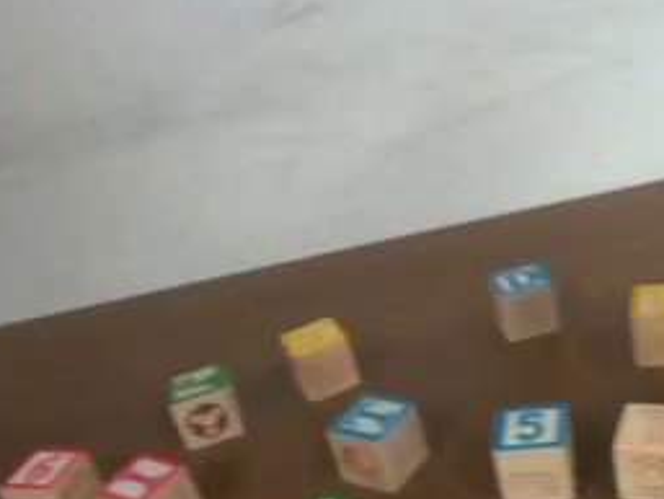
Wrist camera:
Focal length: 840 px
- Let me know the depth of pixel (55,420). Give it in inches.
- Roughly 20.4 inches from the viewpoint.
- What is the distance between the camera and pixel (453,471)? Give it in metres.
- About 0.372 metres from the camera.
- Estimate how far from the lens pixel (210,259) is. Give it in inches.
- Roughly 25.3 inches.
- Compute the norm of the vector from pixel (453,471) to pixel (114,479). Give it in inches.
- ~6.0 inches
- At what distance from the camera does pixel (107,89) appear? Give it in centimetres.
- Maybe 59.6 centimetres.
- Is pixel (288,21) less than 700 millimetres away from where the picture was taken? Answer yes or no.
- yes
